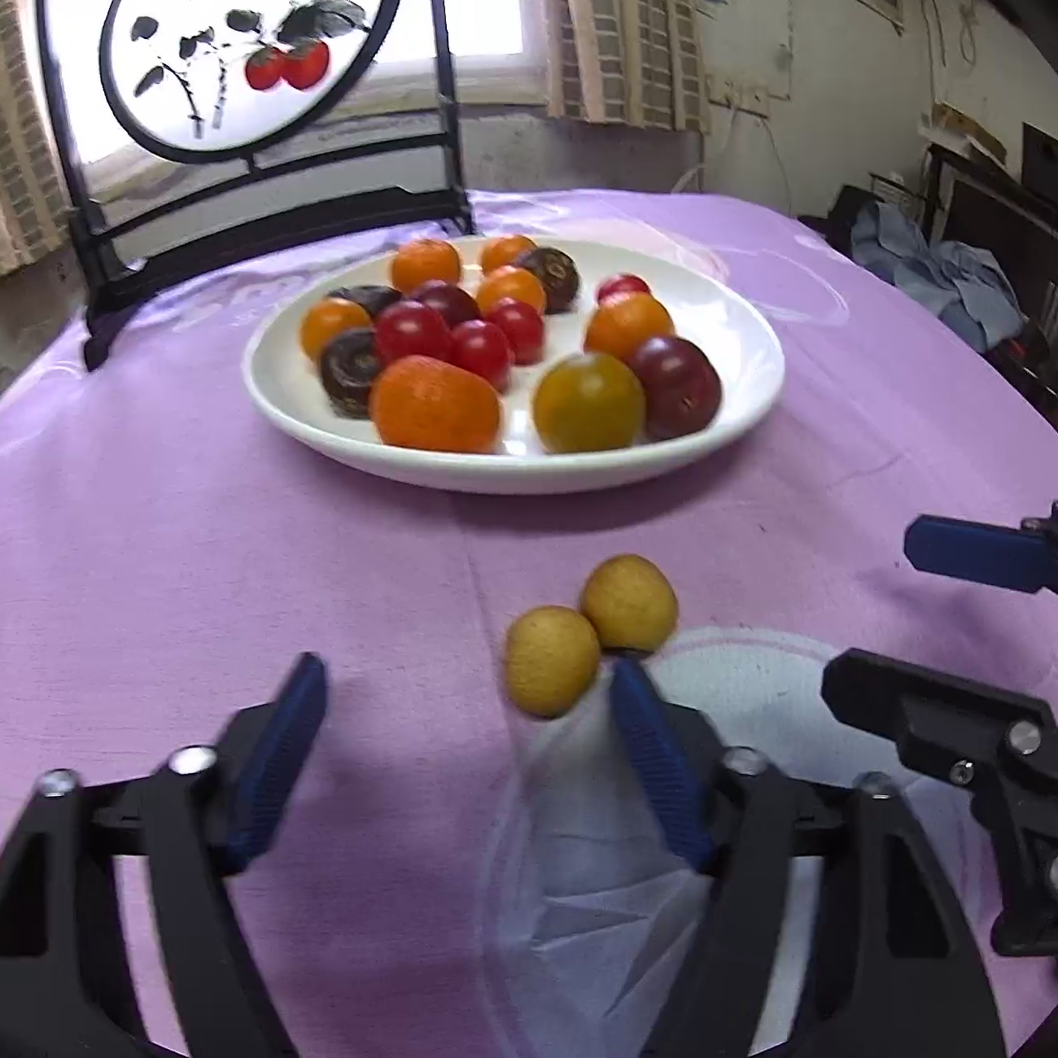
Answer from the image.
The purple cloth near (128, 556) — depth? 6.7 inches.
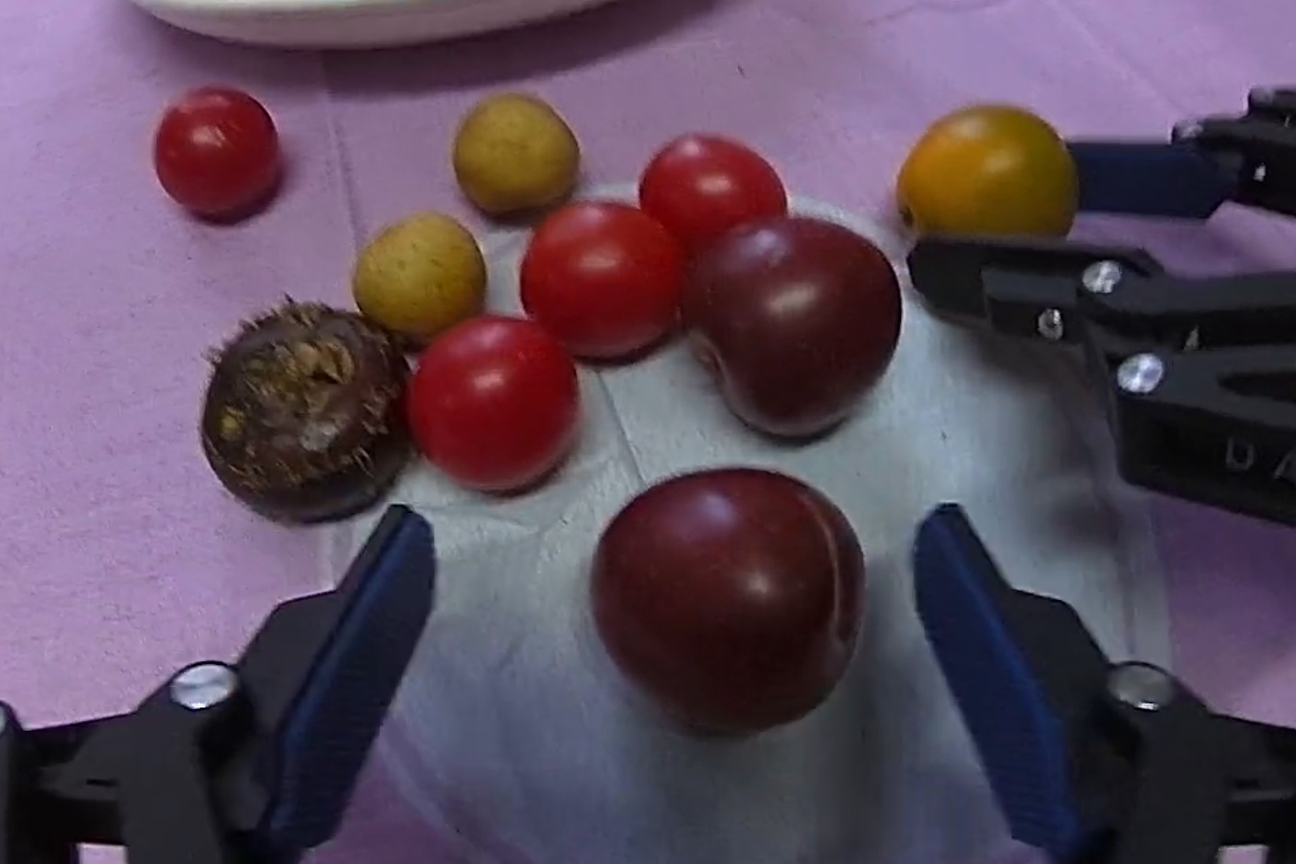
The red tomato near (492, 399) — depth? 5.2 inches.
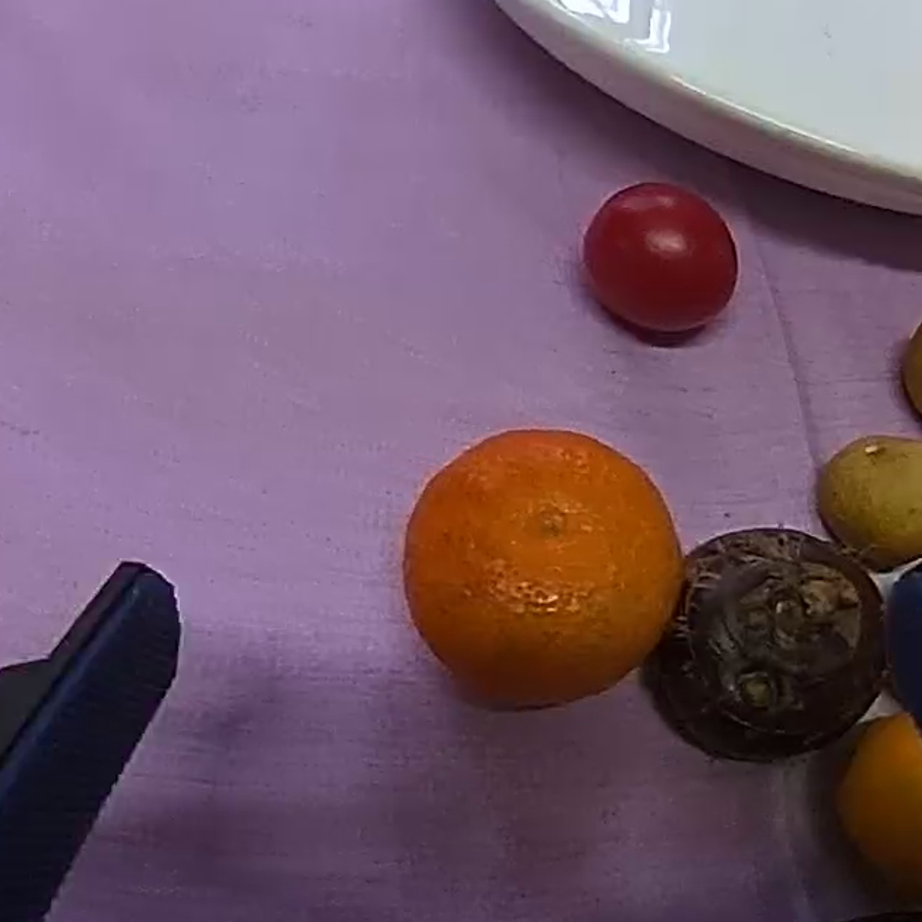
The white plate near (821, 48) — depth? 10.3 inches.
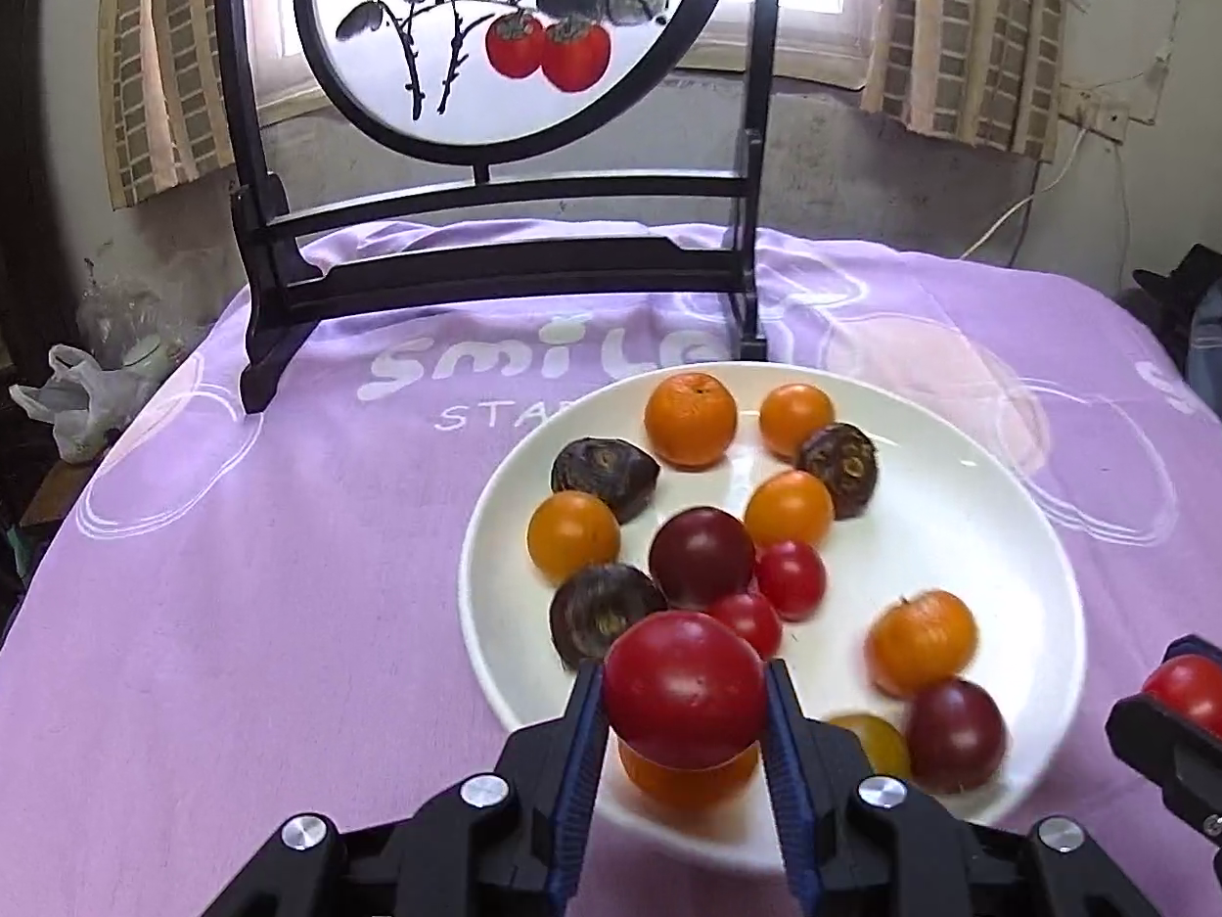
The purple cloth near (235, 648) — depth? 8.3 inches.
